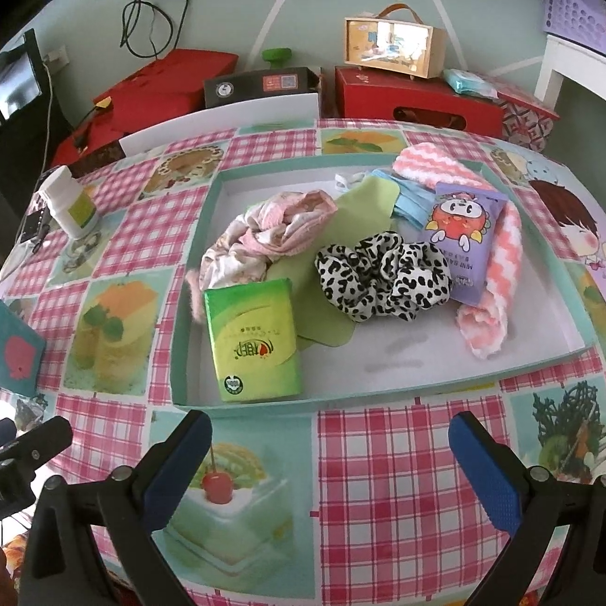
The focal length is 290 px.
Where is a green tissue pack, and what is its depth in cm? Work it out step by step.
Position in the image: (253, 340)
Edge pixels: (246, 284), (260, 401)
Apparent size = √((260 − 246)² + (401 − 284)²) = 118 px
True size ≈ 6.4 cm
Depth = focal length × true size ÷ apparent size = 290 × 6.4 ÷ 118 = 15.7 cm
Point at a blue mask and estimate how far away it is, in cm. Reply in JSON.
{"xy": [409, 201], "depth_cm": 22.4}
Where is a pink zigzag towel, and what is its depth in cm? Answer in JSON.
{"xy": [495, 280], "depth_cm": 17.0}
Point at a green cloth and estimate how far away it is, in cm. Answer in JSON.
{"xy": [360, 205], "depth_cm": 22.1}
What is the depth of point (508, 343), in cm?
18.2
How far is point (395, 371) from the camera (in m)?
0.177
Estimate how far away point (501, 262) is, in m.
0.172
